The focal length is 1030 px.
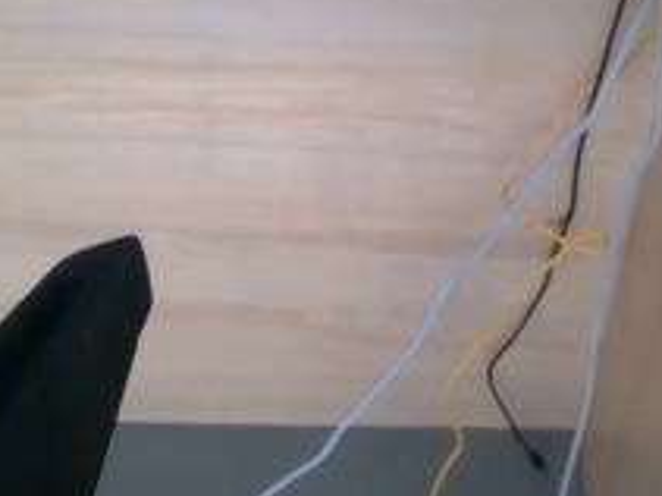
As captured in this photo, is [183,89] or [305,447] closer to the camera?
[183,89]

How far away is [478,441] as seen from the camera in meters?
1.242

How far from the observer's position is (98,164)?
1045 millimetres

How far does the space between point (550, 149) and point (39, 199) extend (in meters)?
0.498

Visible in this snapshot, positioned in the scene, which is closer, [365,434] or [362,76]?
[362,76]

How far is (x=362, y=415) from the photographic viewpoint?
1.265 m

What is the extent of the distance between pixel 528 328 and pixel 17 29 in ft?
1.890

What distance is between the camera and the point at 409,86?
949mm

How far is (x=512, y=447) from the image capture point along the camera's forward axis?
1231 millimetres

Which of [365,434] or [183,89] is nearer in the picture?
[183,89]

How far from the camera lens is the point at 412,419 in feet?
4.133

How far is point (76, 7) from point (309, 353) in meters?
0.456

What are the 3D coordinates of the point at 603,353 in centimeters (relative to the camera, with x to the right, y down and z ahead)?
(29.8, 11.6, 111.1)

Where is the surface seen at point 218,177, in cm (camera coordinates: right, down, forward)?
(-10.1, -6.4, 104.0)

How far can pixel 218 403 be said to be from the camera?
1.271m

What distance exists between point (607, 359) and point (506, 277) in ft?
0.459

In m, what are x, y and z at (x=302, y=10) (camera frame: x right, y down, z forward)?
(-0.018, -0.196, 0.913)

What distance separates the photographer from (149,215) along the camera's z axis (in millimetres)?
1089

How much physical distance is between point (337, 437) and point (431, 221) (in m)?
0.345

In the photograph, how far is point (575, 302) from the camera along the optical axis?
3.578ft

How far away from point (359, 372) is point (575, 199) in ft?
1.150
